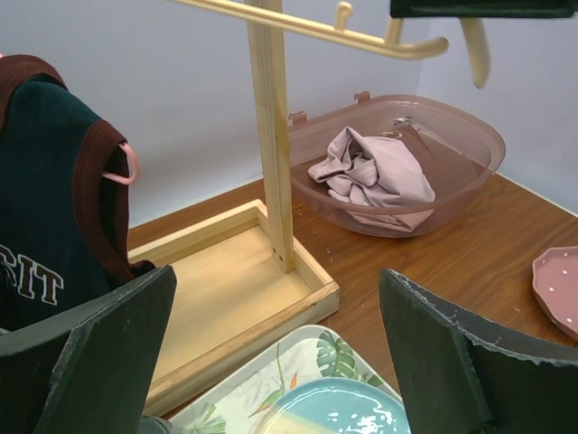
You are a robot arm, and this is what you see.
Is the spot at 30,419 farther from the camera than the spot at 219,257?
Nope.
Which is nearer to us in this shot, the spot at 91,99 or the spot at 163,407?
The spot at 163,407.
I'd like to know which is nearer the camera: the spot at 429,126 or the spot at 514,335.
The spot at 514,335.
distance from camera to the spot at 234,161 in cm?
74.7 centimeters.
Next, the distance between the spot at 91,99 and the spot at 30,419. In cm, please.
59.0 centimeters.
